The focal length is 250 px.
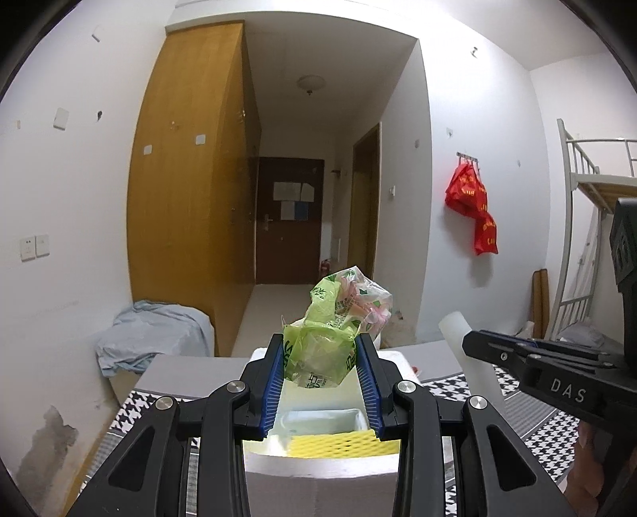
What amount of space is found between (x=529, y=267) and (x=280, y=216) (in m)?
3.417

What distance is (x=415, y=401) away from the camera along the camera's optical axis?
6.8cm

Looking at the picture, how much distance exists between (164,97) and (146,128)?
9.03 inches

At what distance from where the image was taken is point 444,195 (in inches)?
52.04

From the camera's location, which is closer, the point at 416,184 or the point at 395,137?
the point at 416,184

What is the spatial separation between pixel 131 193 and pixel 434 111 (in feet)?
6.451

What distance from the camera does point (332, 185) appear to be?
3766 mm

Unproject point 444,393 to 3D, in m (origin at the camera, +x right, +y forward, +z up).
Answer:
(0.252, 0.413, -0.236)

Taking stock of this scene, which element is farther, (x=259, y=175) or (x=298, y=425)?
(x=259, y=175)

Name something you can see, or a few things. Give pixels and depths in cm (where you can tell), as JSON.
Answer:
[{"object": "white foam box", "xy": [323, 473], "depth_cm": 12.0}, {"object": "yellow mesh sponge", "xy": [339, 442]}]

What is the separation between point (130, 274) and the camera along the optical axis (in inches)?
47.65

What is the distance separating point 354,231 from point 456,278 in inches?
62.69

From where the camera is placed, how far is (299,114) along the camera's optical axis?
2.910 m

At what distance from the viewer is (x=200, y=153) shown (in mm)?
1138

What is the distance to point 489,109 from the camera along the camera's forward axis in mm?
1228

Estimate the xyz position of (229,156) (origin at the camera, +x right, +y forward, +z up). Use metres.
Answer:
(-0.652, 1.516, 0.860)

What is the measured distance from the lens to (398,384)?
0.254 feet

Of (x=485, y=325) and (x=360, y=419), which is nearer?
(x=360, y=419)
